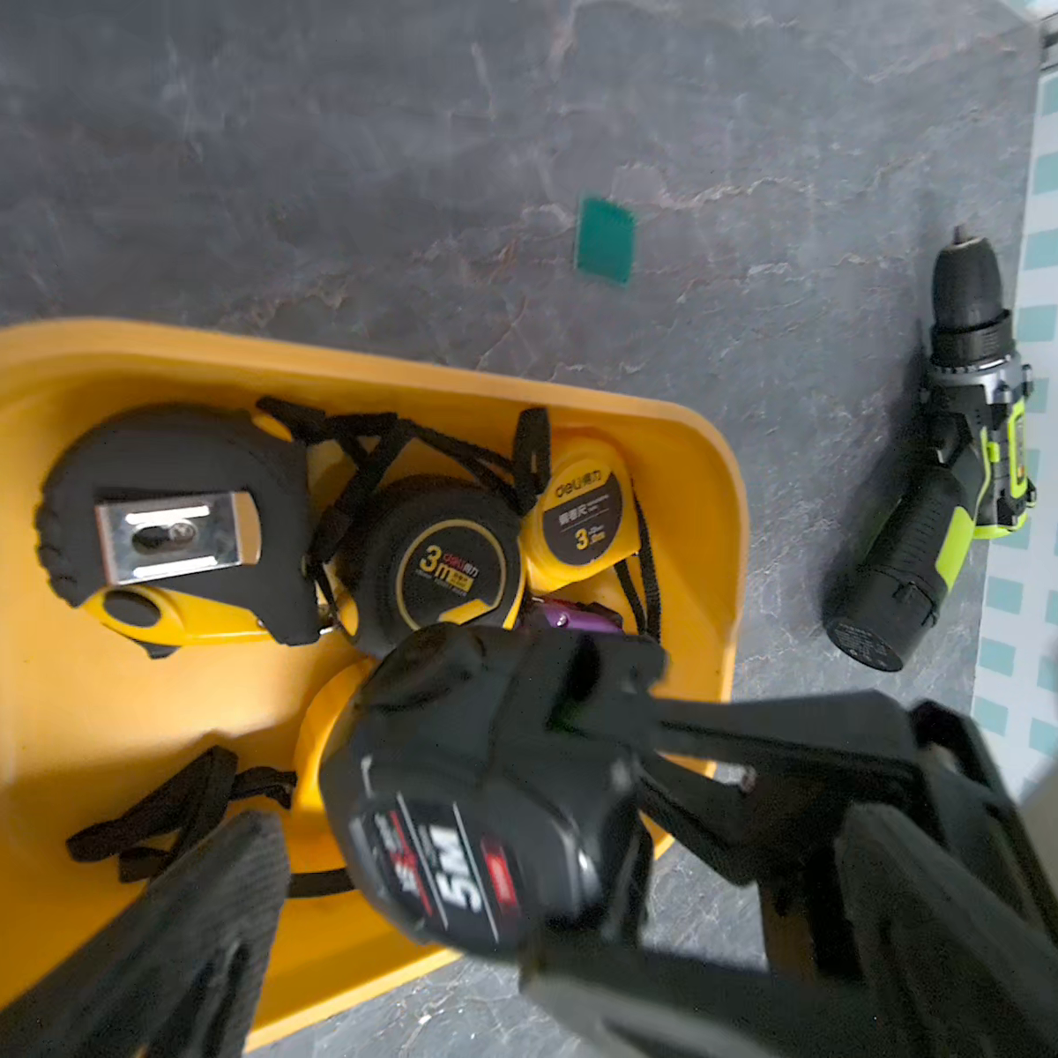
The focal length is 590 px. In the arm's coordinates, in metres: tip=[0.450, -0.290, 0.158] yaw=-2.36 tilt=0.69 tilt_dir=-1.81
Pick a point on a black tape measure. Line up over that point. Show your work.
Black tape measure: at (459, 807)
Spot straight below the gripper: (497, 797)
Gap right in the picture: about -0.005 m
Gap up in the picture: about -0.004 m
Picture right, in the arm's axes = (cos(yaw), sin(yaw)) = (cos(-2.36), sin(-2.36)) = (-0.710, -0.704)
Picture up, in the arm's axes = (-sin(yaw), cos(yaw)) = (0.704, -0.710)
Move = gap right * picture right + gap up * picture up = -0.005 * (-0.710, -0.704) + (-0.004) * (0.704, -0.710) = (0.001, 0.006) m
Target = tip + move = (0.450, -0.290) + (0.001, 0.006) = (0.451, -0.284) m
Distance to move = sqrt(0.001^2 + 0.006^2) = 0.006 m
Lined up already (within 0.02 m)? 0.006 < 0.02, so yes
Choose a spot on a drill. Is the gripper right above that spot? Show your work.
Drill: at (954, 477)
Spot straight below the gripper: (497, 797)
Gap right in the picture: about 0.375 m
Gap up in the picture: about 0.037 m
Picture right, in the arm's axes = (cos(yaw), sin(yaw)) = (cos(-2.36), sin(-2.36)) = (-0.710, -0.704)
Picture up, in the arm's axes = (-sin(yaw), cos(yaw)) = (0.704, -0.710)
Move = gap right * picture right + gap up * picture up = 0.375 * (-0.710, -0.704) + 0.037 * (0.704, -0.710) = (-0.240, -0.290) m
Target = tip + move = (0.450, -0.290) + (-0.240, -0.290) = (0.210, -0.580) m
Distance to move = sqrt((-0.240)^2 + (-0.290)^2) = 0.376 m
Lined up (within 0.02 m)? 0.376 >= 0.02, so no
